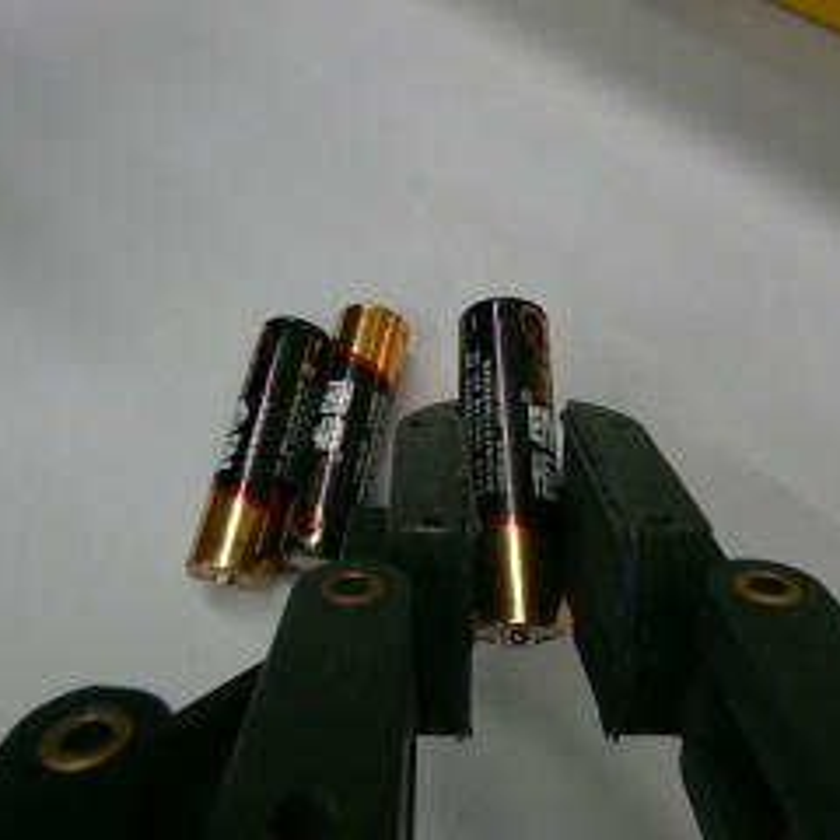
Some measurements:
The black-and-gold cylindrical battery seen at [264, 449] length?
A: 2.7 cm B: 0.8 cm C: 1.5 cm D: 4.8 cm
Answer:
D
